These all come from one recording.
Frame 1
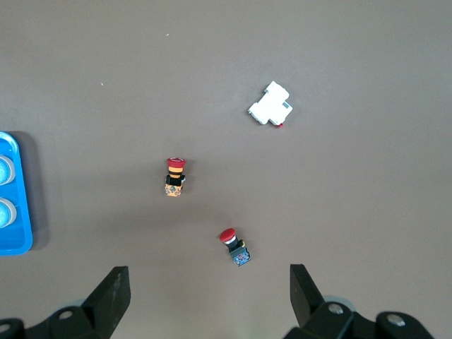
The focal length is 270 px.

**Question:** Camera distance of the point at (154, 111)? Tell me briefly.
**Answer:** The depth of the point at (154, 111) is 22.4 in.

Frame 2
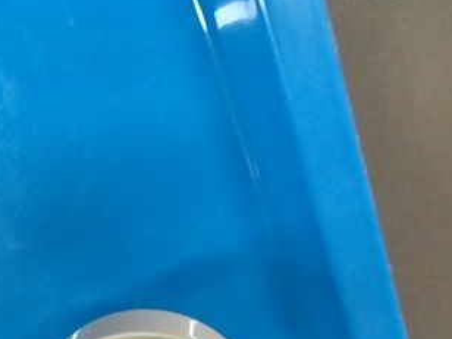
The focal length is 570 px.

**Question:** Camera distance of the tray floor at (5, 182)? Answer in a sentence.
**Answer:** As far as I can tell, the tray floor at (5, 182) is 6.4 in from the camera.

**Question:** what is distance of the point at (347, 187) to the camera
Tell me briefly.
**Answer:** The depth of the point at (347, 187) is 5.7 in.

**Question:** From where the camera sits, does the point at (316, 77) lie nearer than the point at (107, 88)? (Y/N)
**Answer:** Y.

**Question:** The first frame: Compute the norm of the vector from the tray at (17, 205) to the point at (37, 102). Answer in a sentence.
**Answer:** From the tray at (17, 205) to the point at (37, 102) it is 9.0 in.

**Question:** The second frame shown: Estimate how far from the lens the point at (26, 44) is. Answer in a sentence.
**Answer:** The distance from the camera to the point at (26, 44) comes out to 6.2 in.

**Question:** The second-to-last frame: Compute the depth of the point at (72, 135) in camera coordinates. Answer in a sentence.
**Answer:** The distance between the lens and the point at (72, 135) is 22.6 in.

